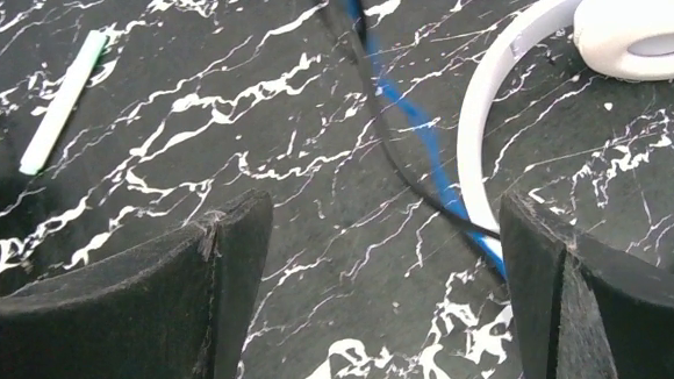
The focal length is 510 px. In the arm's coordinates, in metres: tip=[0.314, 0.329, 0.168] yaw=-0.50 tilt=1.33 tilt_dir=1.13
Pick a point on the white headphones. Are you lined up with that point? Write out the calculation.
White headphones: at (662, 12)
Going straight down, the gripper lands at: (452, 286)
Offset right in the picture ≈ 0.118 m
Offset up in the picture ≈ 0.111 m
Picture right, in the arm's axes = (cos(yaw), sin(yaw)) = (cos(-0.50), sin(-0.50)) = (0.878, -0.479)
Picture up, in the arm's axes = (-sin(yaw), cos(yaw)) = (0.479, 0.878)
Move = offset right × picture right + offset up × picture up = 0.118 × (0.878, -0.479) + 0.111 × (0.479, 0.878) = (0.157, 0.041) m
Goal = tip + move = (0.314, 0.329) + (0.157, 0.041) = (0.471, 0.370) m
Length of the move = √(0.157² + 0.041²) = 0.162 m
Lined up (within 0.02 m)? 0.162 ≥ 0.02, so no
